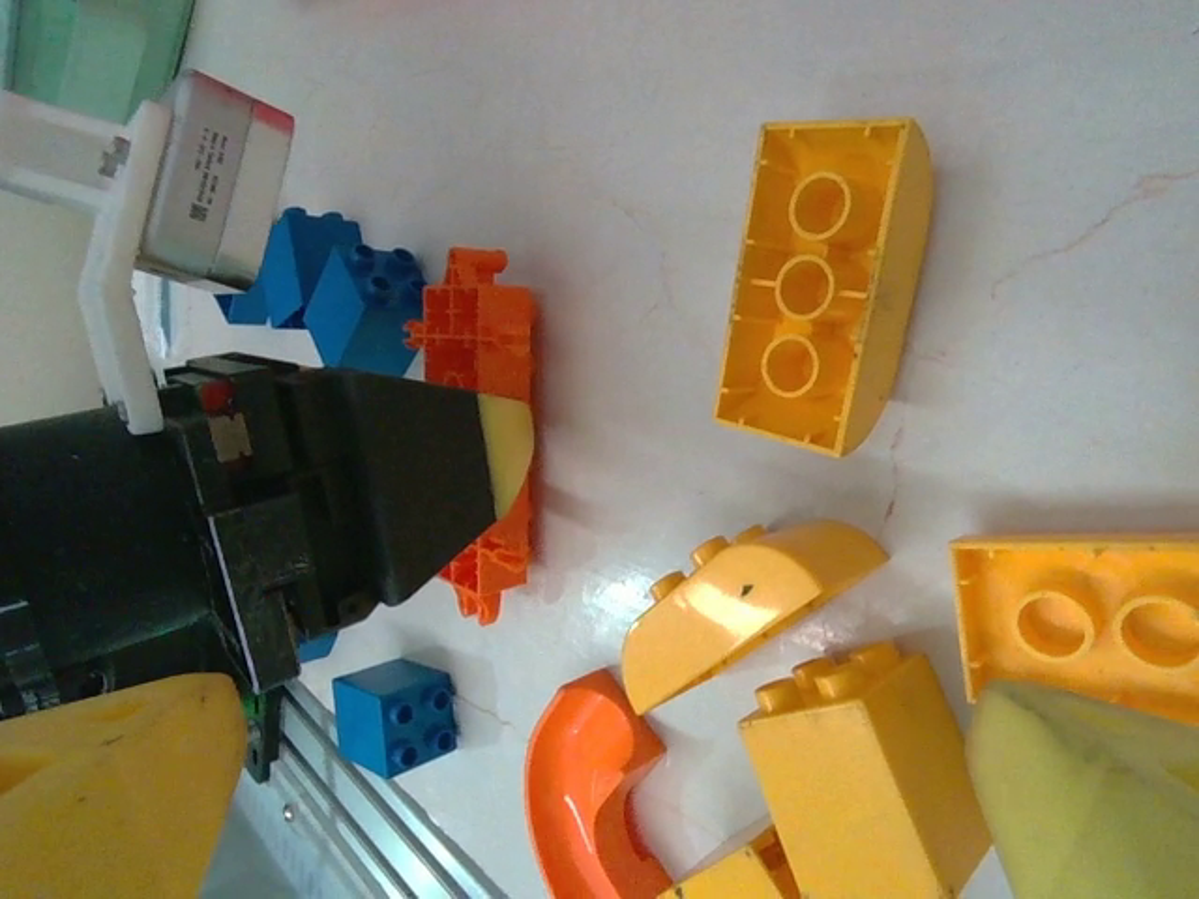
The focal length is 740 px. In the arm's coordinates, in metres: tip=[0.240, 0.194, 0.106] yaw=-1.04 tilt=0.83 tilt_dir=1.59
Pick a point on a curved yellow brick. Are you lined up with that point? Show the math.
Curved yellow brick: at (759, 581)
Spot straight below the gripper: (876, 584)
Error right in the image ≈ -0.016 m
Error up in the image ≈ 0.001 m
Image right, in the arm's axes = (cos(yaw), sin(yaw)) = (cos(-1.04), sin(-1.04)) = (0.506, -0.862)
Image up, in the arm's axes = (-sin(yaw), cos(yaw)) = (0.862, 0.506)
Move = error right · image right + error up · image up = -0.016 · (0.506, -0.862) + 0.001 · (0.862, 0.506) = (-0.007, 0.014) m
New position = tip + move = (0.240, 0.194) + (-0.007, 0.014) = (0.233, 0.208) m
Distance to move = √((-0.007)² + 0.014²) = 0.016 m
Lined up (within 0.02 m)? 0.016 < 0.02, so yes
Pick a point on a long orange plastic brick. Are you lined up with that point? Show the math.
Long orange plastic brick: at (473, 336)
Spot straight below the gripper: (876, 584)
Error right in the image ≈ -0.126 m
Error up in the image ≈ 0.056 m
Image right, in the arm's axes = (cos(yaw), sin(yaw)) = (cos(-1.04), sin(-1.04)) = (0.506, -0.862)
Image up, in the arm's axes = (-sin(yaw), cos(yaw)) = (0.862, 0.506)
Move = error right · image right + error up · image up = -0.126 · (0.506, -0.862) + 0.056 · (0.862, 0.506) = (-0.015, 0.137) m
New position = tip + move = (0.240, 0.194) + (-0.015, 0.137) = (0.225, 0.331) m
Distance to move = √((-0.015)² + 0.137²) = 0.138 m
Lined up (within 0.02 m)? 0.138 ≥ 0.02, so no
